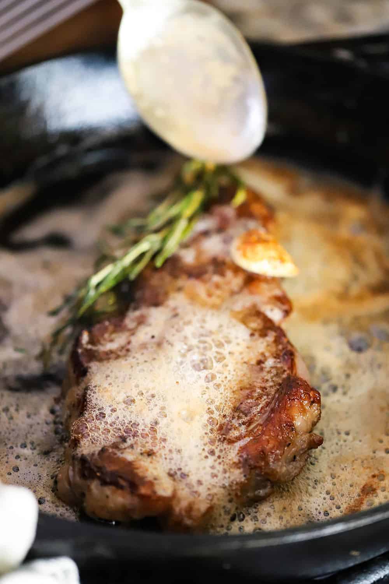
Can you estimate how far the rosemary sprig at (144, 242) is from the browned steak crust at (188, 389)?
A. 65 millimeters
B. 136 millimeters
C. 94 millimeters
-> C
Distance of the point at (155, 144) from the lens?
A. 554 millimeters
B. 255 millimeters
-> A
From the camera, how far is the rosemary sprig?
A. 244 millimeters
B. 438 millimeters
-> B
How distant is the point at (75, 466) from the point at (152, 366)?
A. 54 millimeters
B. 38 millimeters
-> A
How far from the camera would you say the browned steak crust is?
A. 181 millimeters
B. 1566 millimeters
C. 763 millimeters
D. 372 millimeters
-> D
What's the depth of the point at (72, 492) in this frame?
A. 354 millimeters
B. 206 millimeters
C. 609 millimeters
-> A
How distant is the point at (155, 144) from the point at (72, 492)?
A. 884 millimeters
B. 482 millimeters
C. 263 millimeters
D. 144 millimeters
-> C
